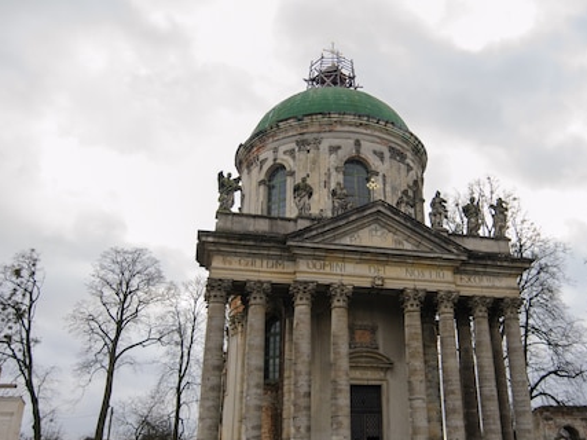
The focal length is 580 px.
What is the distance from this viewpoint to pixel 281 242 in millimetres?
21741

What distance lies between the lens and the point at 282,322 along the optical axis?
24.2m

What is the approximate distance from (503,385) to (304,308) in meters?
9.11

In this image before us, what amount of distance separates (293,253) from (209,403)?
6079 millimetres

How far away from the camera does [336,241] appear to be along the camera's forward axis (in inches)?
866

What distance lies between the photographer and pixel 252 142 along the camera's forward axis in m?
30.0

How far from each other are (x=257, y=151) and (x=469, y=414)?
1600cm

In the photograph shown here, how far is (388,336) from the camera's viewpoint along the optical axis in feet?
77.7

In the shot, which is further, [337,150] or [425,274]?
[337,150]

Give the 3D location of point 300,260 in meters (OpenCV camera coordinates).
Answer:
(0.27, 1.52, 21.63)

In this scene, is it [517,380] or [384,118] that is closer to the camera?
[517,380]

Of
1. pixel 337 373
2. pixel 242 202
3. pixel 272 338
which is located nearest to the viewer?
pixel 337 373

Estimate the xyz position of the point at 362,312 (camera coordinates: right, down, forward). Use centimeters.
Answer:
(287, 387, 2384)

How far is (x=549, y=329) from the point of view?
2707cm

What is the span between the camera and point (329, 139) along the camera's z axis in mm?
28084

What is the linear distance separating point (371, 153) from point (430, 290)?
28.1 ft

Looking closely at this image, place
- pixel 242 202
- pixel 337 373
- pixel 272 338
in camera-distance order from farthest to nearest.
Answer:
pixel 242 202 → pixel 272 338 → pixel 337 373

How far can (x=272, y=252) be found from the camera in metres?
21.7

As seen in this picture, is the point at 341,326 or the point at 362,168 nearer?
the point at 341,326

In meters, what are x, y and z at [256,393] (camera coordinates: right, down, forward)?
(-1.28, 6.03, 19.99)

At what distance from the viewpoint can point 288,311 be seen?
23.6 m

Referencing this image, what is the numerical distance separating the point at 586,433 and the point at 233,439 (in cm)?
1554

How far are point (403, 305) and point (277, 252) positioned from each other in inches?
210
